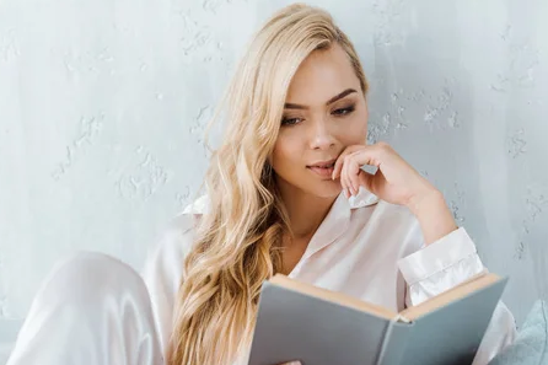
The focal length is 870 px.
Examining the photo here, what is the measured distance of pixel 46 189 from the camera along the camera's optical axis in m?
1.87

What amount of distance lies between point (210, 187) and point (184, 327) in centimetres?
27

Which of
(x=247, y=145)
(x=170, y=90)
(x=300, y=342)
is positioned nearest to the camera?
(x=300, y=342)

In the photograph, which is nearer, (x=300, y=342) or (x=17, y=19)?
(x=300, y=342)

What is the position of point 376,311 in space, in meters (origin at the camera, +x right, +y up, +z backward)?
(0.12, -0.15, -1.01)

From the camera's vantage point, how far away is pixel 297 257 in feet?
5.40

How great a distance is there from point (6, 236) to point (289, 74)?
31.5 inches

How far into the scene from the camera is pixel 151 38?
179 centimetres

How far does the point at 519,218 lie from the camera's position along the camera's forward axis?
1644 millimetres

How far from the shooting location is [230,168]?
161cm

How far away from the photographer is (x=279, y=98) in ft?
4.83

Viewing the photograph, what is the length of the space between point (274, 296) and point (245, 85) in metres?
0.61

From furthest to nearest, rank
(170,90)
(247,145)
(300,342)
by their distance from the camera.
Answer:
(170,90)
(247,145)
(300,342)

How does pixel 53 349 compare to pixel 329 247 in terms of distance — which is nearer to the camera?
pixel 53 349

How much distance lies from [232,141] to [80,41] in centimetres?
47

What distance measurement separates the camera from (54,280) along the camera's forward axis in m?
1.16

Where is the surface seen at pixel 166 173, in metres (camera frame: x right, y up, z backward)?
(-0.23, 0.02, -1.82)

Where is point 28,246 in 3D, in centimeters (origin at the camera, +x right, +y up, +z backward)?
(-54, -14, -189)

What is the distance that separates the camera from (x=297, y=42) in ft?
4.90

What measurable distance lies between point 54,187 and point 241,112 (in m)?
0.54

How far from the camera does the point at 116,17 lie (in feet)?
5.90

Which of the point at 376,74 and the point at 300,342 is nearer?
the point at 300,342

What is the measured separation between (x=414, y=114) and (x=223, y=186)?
0.40 meters
